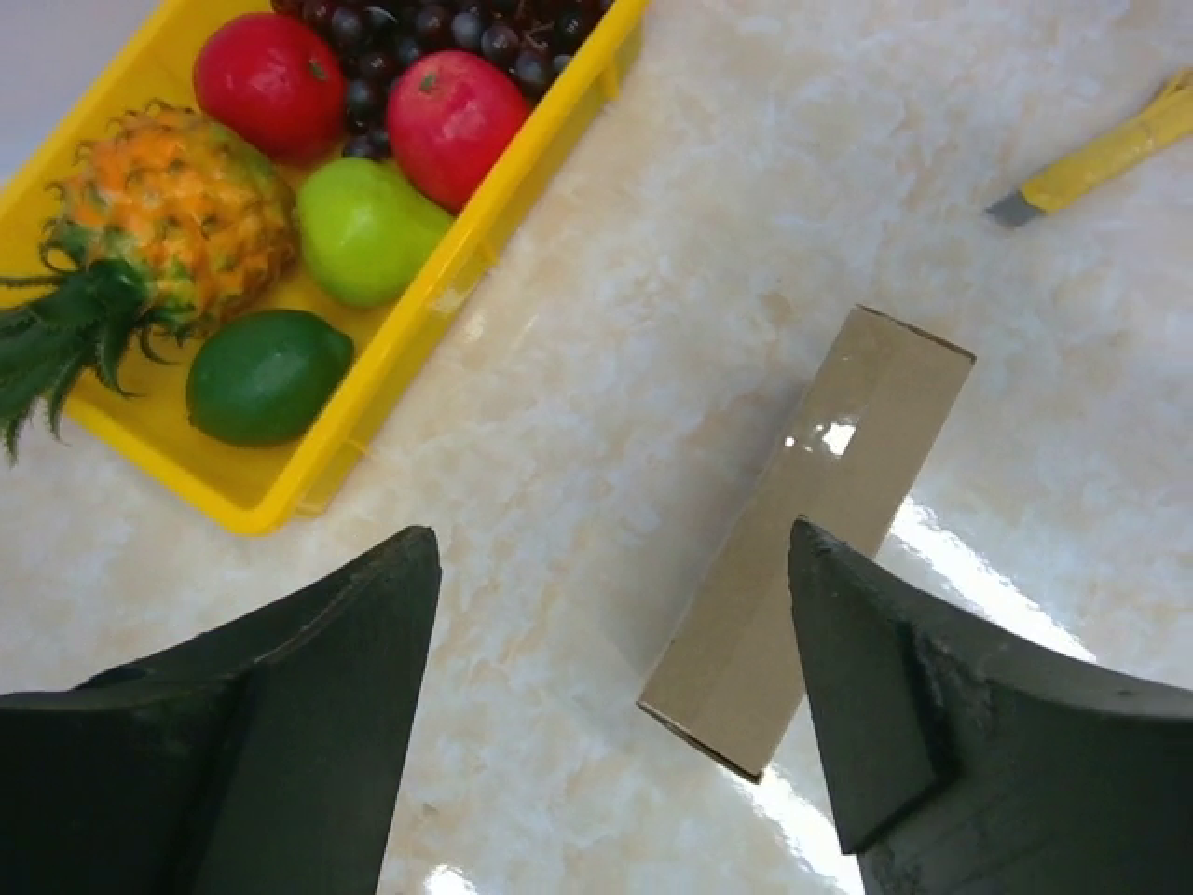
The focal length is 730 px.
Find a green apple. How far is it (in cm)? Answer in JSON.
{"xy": [370, 228], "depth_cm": 36.3}
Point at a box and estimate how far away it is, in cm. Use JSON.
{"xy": [727, 681], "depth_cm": 26.0}
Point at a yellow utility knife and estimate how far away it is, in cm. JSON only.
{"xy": [1165, 120], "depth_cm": 38.6}
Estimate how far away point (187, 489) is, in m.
0.337
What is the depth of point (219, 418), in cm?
35.1
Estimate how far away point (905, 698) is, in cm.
8.8
